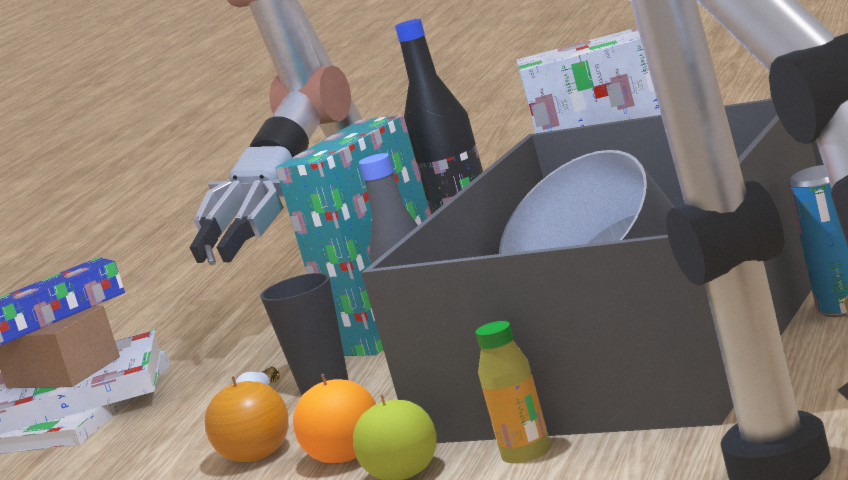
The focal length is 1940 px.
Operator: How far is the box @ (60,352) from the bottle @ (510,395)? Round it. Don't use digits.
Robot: sixty-one centimetres
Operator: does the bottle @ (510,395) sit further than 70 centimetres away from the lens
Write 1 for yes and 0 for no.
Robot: 1
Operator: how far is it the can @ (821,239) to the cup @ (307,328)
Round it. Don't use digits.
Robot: fifty-one centimetres
